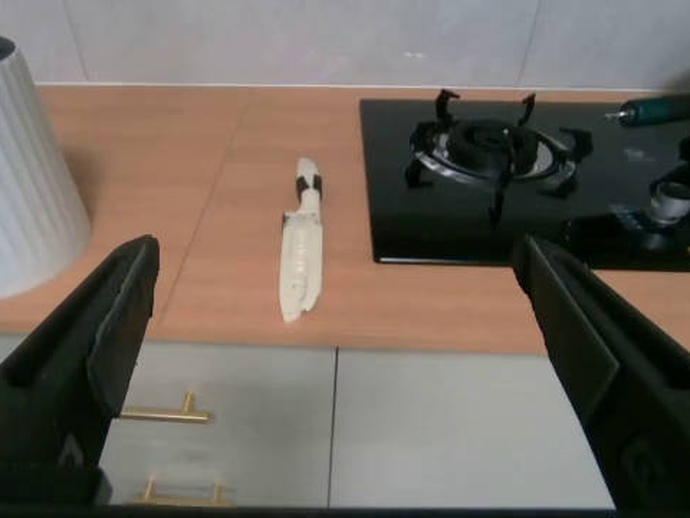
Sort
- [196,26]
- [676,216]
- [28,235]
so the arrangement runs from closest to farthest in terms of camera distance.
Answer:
[28,235] < [676,216] < [196,26]

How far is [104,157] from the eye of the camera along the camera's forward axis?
58.0 cm

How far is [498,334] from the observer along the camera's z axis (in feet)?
1.36

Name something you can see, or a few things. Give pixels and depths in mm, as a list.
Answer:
- knife (302, 259): 441 mm

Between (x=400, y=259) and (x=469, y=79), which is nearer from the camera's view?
(x=400, y=259)

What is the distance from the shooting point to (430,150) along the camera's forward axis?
2.038ft

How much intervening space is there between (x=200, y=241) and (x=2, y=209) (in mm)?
175

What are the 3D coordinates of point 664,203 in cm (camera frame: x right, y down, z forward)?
(34.4, -6.0, 53.7)

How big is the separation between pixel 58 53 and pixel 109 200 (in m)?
0.51

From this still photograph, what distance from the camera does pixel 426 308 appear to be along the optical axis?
43.0cm

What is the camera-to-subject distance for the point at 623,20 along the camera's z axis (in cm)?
82.5

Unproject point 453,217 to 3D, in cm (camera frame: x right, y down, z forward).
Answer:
(11.6, -4.5, 52.1)

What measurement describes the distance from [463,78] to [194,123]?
1.644 ft

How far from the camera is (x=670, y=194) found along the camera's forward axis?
0.54 m

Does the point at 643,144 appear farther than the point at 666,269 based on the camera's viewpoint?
Yes

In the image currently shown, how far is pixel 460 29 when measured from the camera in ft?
2.69

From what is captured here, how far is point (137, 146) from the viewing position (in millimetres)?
605

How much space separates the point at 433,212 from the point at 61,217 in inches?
15.10
